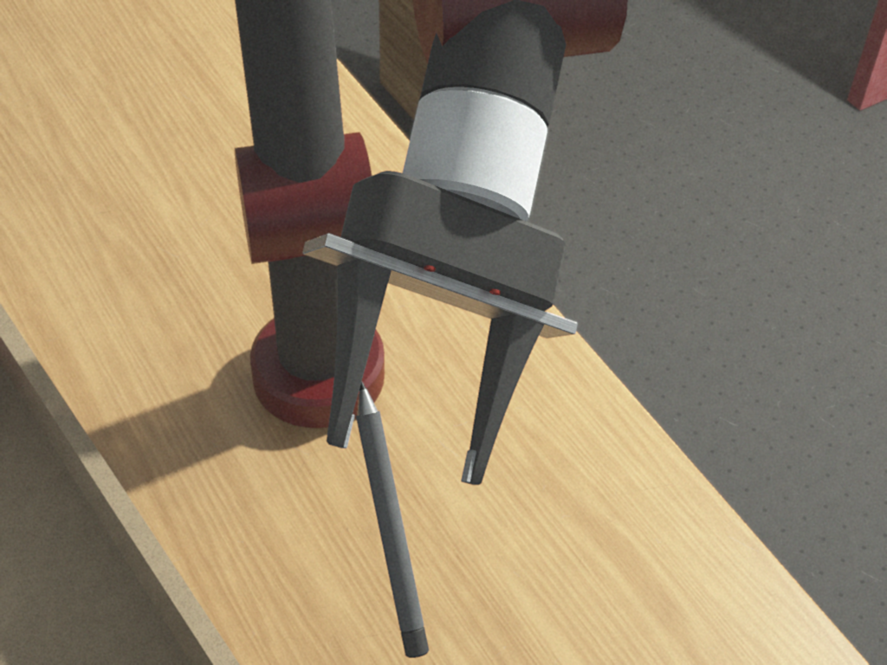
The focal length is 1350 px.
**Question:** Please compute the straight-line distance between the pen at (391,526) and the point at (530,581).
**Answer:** About 403 millimetres.

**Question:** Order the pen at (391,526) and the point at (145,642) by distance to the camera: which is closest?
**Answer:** The pen at (391,526), I think.

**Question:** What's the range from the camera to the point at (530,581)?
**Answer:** Somewhere near 959 millimetres.

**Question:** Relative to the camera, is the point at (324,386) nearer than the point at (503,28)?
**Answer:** nope

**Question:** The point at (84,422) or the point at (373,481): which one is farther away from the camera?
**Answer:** I'd go with the point at (84,422).

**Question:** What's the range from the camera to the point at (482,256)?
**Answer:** The depth is 591 millimetres.

